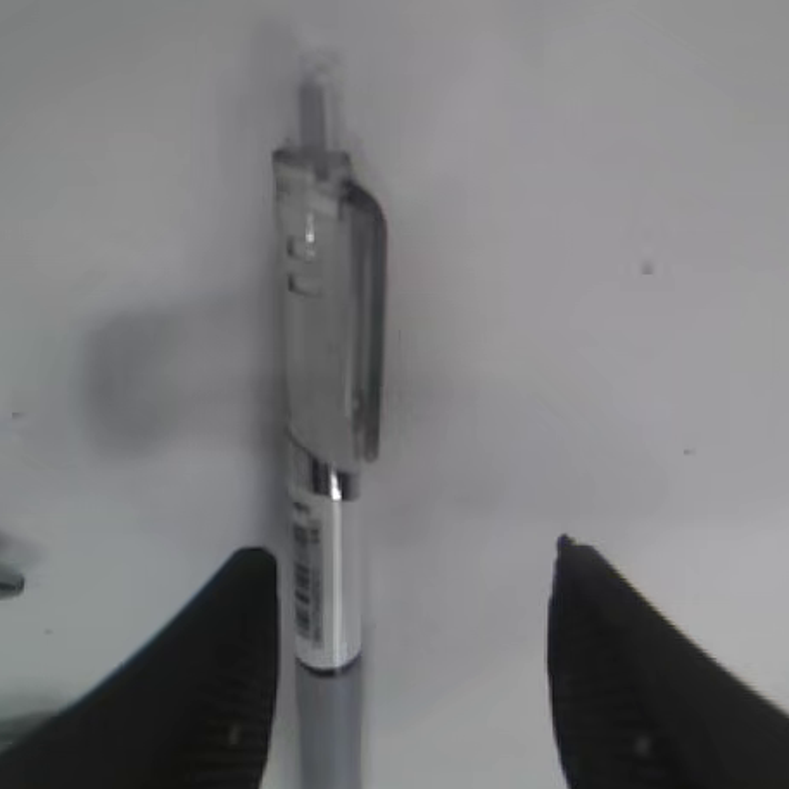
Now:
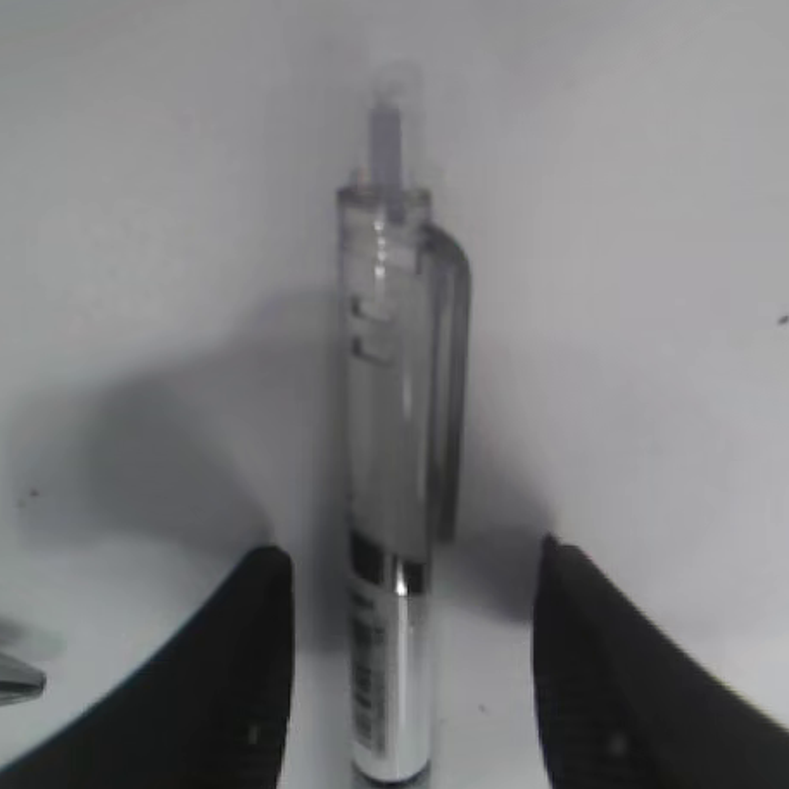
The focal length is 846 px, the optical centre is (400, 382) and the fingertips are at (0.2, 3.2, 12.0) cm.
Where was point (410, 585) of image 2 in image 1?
[342, 490]
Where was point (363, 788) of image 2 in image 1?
[304, 676]
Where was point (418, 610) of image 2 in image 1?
[351, 513]
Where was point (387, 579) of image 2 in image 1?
[322, 485]
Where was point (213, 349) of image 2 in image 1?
[177, 298]
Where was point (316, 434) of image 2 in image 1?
[260, 361]
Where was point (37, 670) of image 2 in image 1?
[17, 573]
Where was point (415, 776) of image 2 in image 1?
[350, 662]
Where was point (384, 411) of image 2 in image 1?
[313, 336]
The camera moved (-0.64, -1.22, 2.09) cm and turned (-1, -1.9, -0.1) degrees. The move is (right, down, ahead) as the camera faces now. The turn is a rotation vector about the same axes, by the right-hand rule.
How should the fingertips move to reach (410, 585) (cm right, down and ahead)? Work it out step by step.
Match in image 1: (342, 490)
Lens distortion: small
Without the rotation = (342, 490) rotated by (1, 1.9, 0.1) degrees = (370, 475)
Disparity in y = 475 - 585 = -110 px
Pixels from centre = 475 - 382 = 93 px
Depth = (focal length * move down - pixels from centre * move ahead) / disparity = (846 * (-1.22) - 93 * 2.09) / (-110) = (-1032.12 - 194.37) / (-110) = -1226.49 / (-110) = 11.1 cm
Right of the camera = (x - centre x) * depth / focal length = (410 - 400) * 11.1 / 846 = 0.1 cm
Down from the camera = (y - centre y) * depth / focal length = (585 - 382) * 11.1 / 846 = 2.7 cm
Offset = (right, down, depth) - fingertips = (0.1, 2.7, 11.1) - (0.2, 3.2, 12.0) = (-0.1, -0.5, -0.9) cm
If I closed now, would that point be between the fingertips? yes
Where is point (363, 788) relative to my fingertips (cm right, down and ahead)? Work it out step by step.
Match in image 1: (304, 676)
Lens distortion: small
Without the rotation = (304, 676) rotated by (1, 1.9, 0.1) degrees = (332, 658)
Disparity in y = 658 - 788 = -130 px
Pixels from centre = 658 - 382 = 276 px
Depth = (focal length * move down - pixels from centre * move ahead) / disparity = (846 * (-1.22) - 276 * 2.09) / (-130) = (-1032.12 - 576.84) / (-130) = -1608.96 / (-130) = 12.4 cm
Right of the camera = (x - centre x) * depth / focal length = (363 - 400) * 12.4 / 846 = -0.5 cm
Down from the camera = (y - centre y) * depth / focal length = (788 - 382) * 12.4 / 846 = 6.0 cm
Offset = (right, down, depth) - fingertips = (-0.5, 6.0, 12.4) - (0.2, 3.2, 12.0) = (-0.7, 2.8, 0.4) cm
If I closed now, would that point be between the fingertips? no
